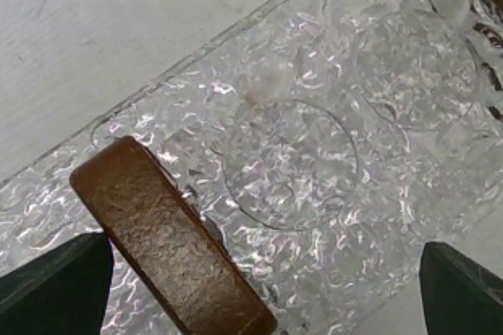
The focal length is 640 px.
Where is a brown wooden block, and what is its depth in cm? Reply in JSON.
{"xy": [156, 230], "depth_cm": 14.8}
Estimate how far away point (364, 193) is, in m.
0.239
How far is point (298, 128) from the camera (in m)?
0.239
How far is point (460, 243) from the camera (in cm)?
24.0
